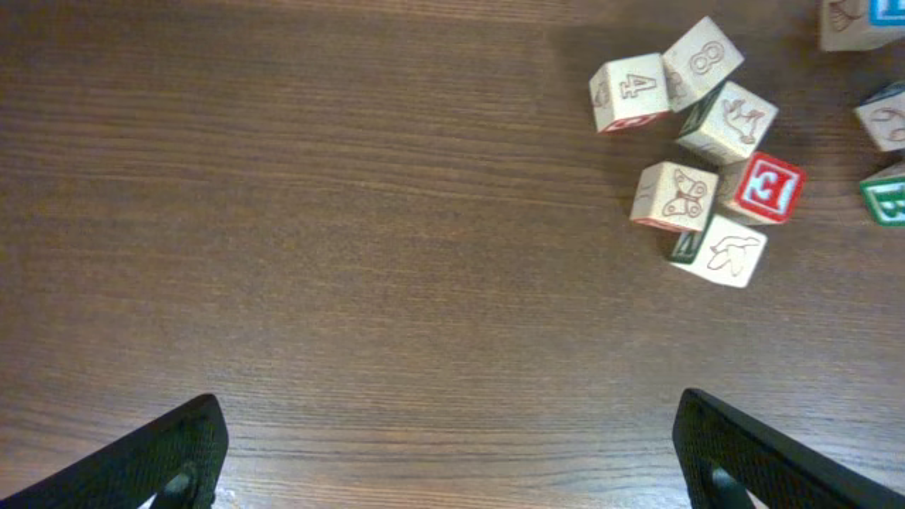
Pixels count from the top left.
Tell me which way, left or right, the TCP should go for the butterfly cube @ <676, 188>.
right

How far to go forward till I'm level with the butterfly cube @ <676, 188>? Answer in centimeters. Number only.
15.8

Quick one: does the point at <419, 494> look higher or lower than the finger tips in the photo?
Lower

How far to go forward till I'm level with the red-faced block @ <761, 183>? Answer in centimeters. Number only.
15.9

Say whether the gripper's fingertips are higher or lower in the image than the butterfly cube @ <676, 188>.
Lower

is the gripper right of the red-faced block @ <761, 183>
No

